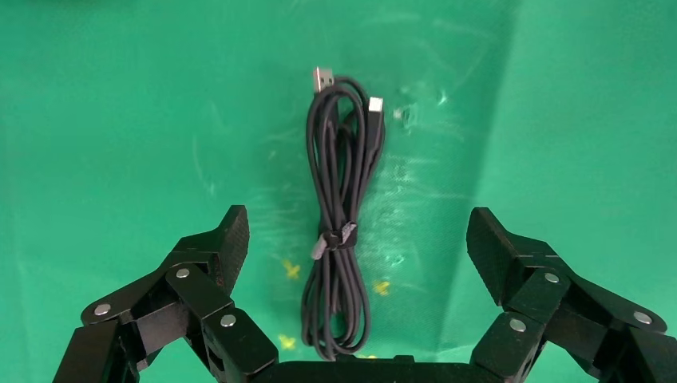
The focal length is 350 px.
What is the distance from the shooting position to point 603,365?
0.096 metres

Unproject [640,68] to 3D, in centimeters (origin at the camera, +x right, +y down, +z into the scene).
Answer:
(17.1, -7.2, 19.5)

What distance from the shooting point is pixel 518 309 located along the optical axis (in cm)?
8.9

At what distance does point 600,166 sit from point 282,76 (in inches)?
8.01

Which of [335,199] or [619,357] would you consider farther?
[335,199]

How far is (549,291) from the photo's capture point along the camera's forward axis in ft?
0.317

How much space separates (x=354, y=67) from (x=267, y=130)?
68mm

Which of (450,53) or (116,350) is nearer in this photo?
(116,350)

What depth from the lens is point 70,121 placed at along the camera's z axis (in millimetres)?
239

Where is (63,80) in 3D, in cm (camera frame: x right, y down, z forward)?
(-18.6, -7.8, 23.2)

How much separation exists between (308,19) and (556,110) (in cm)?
15.7

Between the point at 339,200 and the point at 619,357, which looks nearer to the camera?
the point at 619,357

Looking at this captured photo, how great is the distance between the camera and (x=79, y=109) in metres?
0.236

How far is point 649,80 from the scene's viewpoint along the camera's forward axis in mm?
196

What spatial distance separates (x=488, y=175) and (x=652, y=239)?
0.366 ft

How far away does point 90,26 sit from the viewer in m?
0.222

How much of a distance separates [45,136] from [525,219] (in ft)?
1.093

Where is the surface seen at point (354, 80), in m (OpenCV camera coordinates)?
(0.009, -0.068, 0.204)

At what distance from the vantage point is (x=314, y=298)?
0.229 metres

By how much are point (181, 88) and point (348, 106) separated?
0.111 m

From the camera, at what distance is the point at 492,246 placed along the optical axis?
13.4cm
